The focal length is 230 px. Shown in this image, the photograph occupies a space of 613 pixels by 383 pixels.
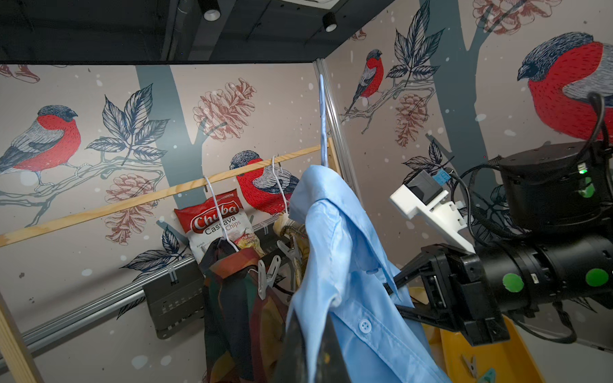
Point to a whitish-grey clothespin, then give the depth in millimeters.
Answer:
[266,276], 297 millimeters

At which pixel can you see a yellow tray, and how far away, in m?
[515, 359], 0.547 m

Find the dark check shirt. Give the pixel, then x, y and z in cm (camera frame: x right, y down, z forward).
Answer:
(234, 320), at (-11.9, 19.7, 38.0)

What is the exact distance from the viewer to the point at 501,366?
0.550m

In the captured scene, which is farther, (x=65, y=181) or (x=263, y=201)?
(x=263, y=201)

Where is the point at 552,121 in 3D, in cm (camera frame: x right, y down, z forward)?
(56.8, -15.1, 52.6)

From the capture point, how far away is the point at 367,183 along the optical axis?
3.212 ft

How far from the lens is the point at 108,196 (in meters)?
0.565

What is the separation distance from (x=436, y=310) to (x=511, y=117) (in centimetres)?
59.9

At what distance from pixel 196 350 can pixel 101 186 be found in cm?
48.6

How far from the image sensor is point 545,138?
0.542 m

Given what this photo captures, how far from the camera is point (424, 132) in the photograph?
74.0 centimetres

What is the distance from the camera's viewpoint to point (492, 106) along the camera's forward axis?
59.5cm

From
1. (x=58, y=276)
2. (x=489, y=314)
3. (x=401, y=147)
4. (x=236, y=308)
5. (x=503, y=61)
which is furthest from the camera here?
(x=401, y=147)

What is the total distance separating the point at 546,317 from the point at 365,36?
33.65 inches

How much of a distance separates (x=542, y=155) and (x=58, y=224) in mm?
527

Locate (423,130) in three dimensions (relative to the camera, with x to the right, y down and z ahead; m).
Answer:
(0.382, -0.186, 0.744)

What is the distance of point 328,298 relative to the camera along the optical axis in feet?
0.272

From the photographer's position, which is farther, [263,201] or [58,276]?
[263,201]

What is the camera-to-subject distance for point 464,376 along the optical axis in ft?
1.822
